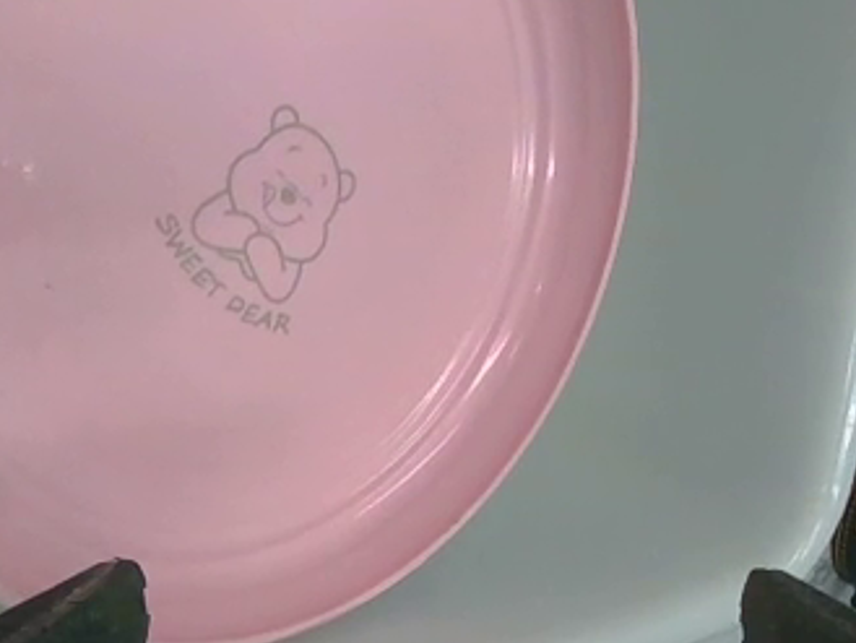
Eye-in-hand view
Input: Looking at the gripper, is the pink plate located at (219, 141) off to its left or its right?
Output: Left.
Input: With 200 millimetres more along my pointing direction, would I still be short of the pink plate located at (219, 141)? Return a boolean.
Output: False
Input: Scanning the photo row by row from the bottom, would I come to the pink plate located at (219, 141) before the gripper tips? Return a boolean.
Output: False.
